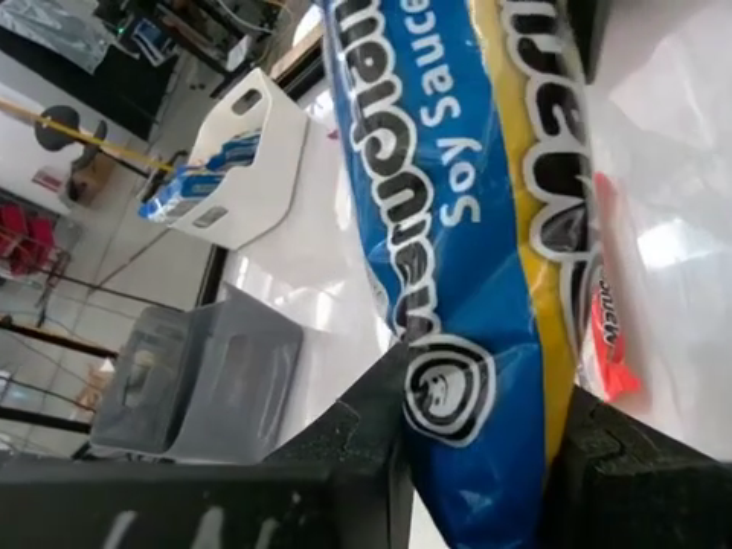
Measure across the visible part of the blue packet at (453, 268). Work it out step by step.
Real size ≈ 3.0 cm
Edge pixels: (372, 284), (598, 241)
Apparent size = sqrt((598 - 372)^2 + (284 - 241)^2) = 230 px
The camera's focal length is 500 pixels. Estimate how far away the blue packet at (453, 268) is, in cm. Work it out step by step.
Depth = focal length * real size / apparent size = 500 * 3.0 / 230 = 6.5 cm
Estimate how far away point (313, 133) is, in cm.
61.6
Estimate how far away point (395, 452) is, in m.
0.063
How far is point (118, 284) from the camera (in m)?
4.107
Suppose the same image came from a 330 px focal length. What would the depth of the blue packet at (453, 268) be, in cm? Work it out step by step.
Depth = focal length * real size / apparent size = 330 * 3.0 / 230 = 4.3 cm
